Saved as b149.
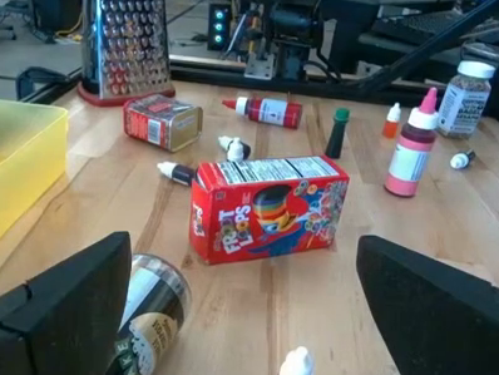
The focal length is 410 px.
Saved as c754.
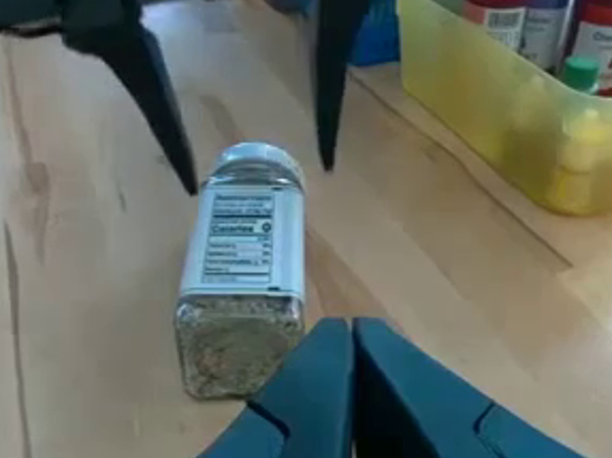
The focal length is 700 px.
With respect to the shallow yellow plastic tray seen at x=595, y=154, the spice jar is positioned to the left in the frame.
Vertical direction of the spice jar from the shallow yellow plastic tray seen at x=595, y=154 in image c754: down
